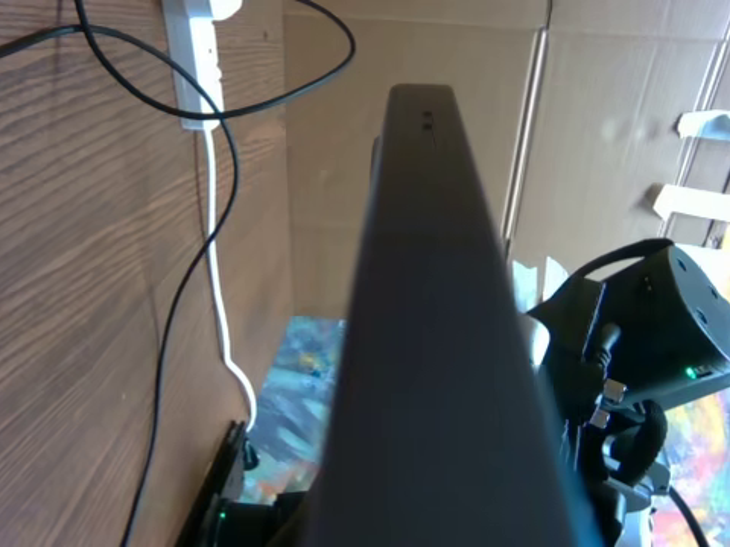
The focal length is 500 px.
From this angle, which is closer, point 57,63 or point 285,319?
point 57,63

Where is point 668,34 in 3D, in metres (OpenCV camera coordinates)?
(0.503, -0.397, 0.793)

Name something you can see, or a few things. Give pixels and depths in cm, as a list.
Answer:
- socket (198, 60): 46.2 cm

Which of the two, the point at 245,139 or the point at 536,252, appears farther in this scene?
the point at 536,252

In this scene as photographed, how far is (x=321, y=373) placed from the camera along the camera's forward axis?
115.6 centimetres

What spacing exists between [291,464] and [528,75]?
107.0cm

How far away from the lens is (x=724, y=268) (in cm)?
96.9

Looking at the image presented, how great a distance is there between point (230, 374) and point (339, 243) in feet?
1.333

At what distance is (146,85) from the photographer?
0.420m

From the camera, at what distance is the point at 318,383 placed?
117.0cm

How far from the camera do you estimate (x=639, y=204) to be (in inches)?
36.32

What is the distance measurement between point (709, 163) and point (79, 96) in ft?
3.246

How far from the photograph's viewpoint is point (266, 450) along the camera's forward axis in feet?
4.215

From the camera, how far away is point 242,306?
2.345 feet

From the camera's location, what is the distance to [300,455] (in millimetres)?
1282

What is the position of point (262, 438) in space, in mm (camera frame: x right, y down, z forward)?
(-260, 420, 1265)

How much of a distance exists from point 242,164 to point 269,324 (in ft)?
1.025
